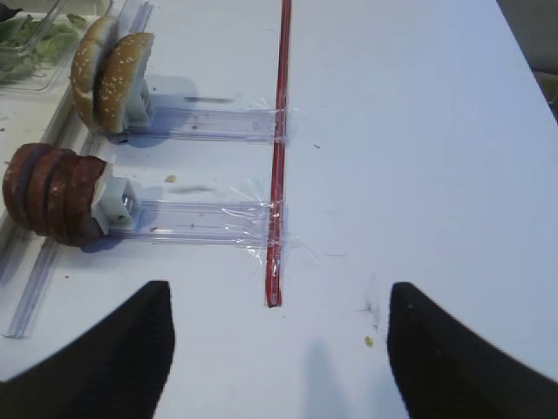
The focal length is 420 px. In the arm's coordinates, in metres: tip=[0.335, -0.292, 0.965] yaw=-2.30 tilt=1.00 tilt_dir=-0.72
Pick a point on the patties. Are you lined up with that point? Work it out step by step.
Patties: pixel (52, 193)
Spot straight below the gripper: (281, 415)
Offset right in the picture ≈ -0.149 m
Offset up in the picture ≈ 0.122 m
Picture right, in the arm's axes = (cos(yaw), sin(yaw)) = (cos(-2.30), sin(-2.30)) = (-0.666, -0.746)
Picture up, in the arm's axes = (-sin(yaw), cos(yaw)) = (0.746, -0.666)
Move = offset right * picture right + offset up * picture up = -0.149 * (-0.666, -0.746) + 0.122 * (0.746, -0.666) = (0.190, 0.030) m
New position = tip + move = (0.335, -0.292) + (0.190, 0.030) = (0.525, -0.262) m
Length of the move = sqrt(0.190^2 + 0.030^2) = 0.192 m
Lined up (within 0.02 m)? 0.192 >= 0.02, so no
